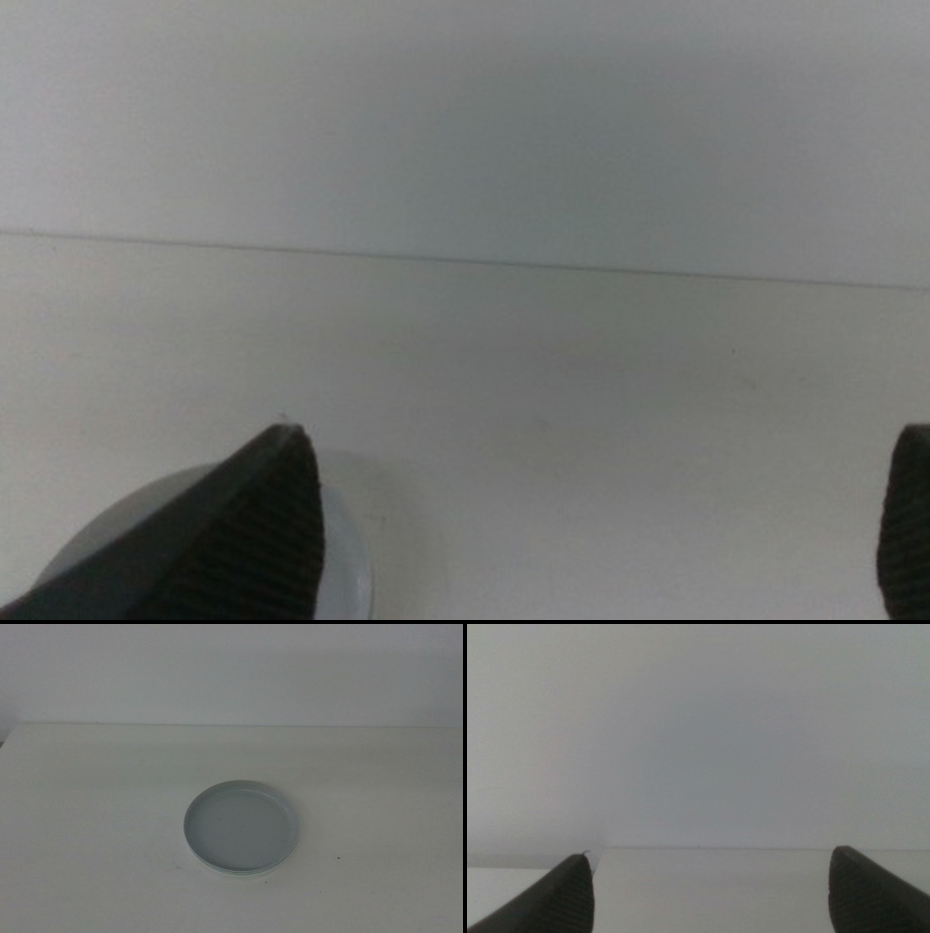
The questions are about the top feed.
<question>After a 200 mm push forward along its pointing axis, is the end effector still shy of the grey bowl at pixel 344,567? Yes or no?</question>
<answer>Yes</answer>
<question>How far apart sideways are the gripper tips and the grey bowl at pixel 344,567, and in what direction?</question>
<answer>11.7 cm to the left</answer>
